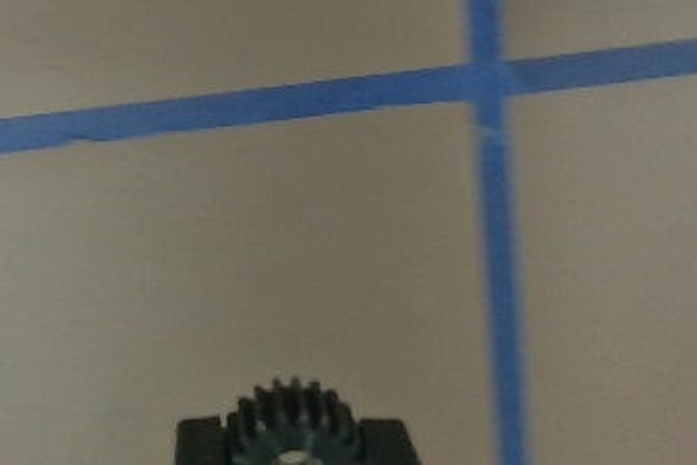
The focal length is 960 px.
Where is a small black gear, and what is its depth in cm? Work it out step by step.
Pixel: (295, 449)
Endpoints: (231, 461), (361, 451)
Size in pixels = √((361 - 231)² + (461 - 451)²) = 130 px
Physical size ≈ 1.9 cm
Distance from the camera = focal length × physical size / size in pixels = 960 × 1.9 / 130 = 14.0 cm
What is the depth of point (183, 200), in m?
0.280
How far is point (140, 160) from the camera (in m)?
0.276
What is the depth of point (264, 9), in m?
0.264
